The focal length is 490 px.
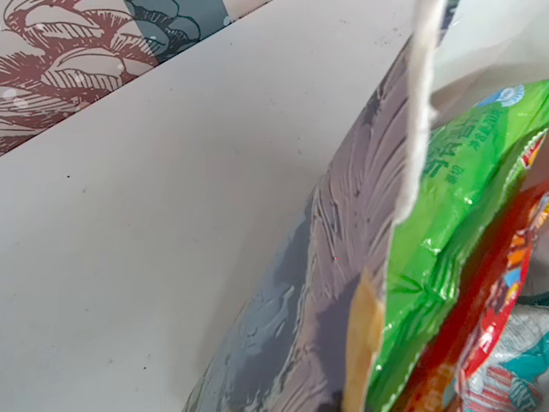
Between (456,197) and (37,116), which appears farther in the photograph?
(37,116)

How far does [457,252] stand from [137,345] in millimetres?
289

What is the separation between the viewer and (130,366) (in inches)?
15.41

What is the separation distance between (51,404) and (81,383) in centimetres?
2.2

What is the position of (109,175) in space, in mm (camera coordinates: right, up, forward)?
(-143, 28, 466)

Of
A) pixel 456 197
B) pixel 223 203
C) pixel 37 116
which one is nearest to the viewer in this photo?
pixel 456 197

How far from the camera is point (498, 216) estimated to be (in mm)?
177

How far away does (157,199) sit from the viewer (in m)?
0.446

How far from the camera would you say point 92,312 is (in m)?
0.415

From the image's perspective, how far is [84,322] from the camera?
0.413m

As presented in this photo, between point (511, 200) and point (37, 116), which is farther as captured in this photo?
point (37, 116)

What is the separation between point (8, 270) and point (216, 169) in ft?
0.590

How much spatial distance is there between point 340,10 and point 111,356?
36.3cm

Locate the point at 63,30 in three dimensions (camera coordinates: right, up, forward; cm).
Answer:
(-18.5, 14.9, 45.9)

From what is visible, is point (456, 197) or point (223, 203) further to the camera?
point (223, 203)

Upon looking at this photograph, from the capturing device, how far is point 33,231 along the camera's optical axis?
0.456m

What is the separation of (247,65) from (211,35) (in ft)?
0.243

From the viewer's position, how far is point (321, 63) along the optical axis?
478 mm

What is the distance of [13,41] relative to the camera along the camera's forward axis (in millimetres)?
446

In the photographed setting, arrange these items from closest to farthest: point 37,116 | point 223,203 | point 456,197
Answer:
point 456,197
point 223,203
point 37,116

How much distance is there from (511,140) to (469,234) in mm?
40

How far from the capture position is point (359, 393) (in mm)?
89

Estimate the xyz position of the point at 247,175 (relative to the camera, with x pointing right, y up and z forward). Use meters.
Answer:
(-0.020, 0.027, 0.440)
